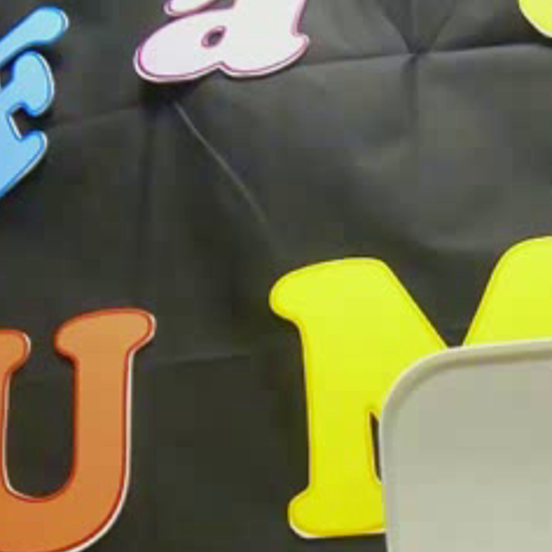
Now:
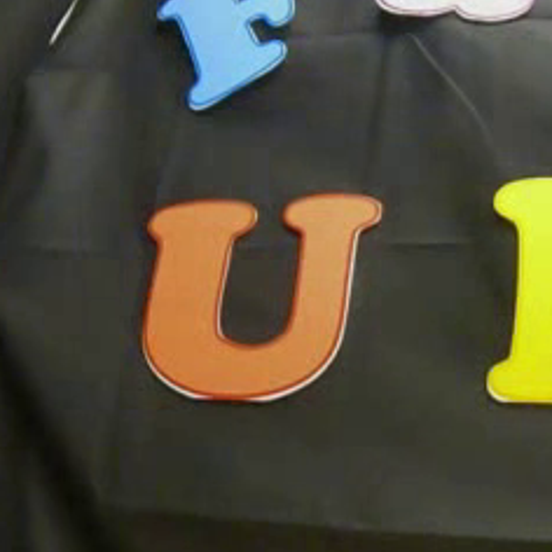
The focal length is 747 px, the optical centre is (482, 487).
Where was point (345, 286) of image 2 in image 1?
[124, 418]
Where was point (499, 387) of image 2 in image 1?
[302, 521]
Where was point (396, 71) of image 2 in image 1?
[162, 151]
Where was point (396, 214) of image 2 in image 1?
[170, 326]
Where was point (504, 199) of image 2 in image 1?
[281, 295]
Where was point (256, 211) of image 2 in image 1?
[27, 339]
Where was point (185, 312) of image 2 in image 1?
out of view
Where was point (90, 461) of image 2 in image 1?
out of view
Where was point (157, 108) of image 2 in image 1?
out of view
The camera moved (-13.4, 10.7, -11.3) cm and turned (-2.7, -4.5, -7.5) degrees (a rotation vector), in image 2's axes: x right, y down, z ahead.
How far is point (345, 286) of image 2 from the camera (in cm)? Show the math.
Same point in image 1: (124, 418)
Lens distortion: too large to triangulate
Depth: about 83.6 cm
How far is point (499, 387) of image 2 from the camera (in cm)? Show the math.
Same point in image 1: (302, 521)
Lens distortion: too large to triangulate
Depth: about 81.0 cm
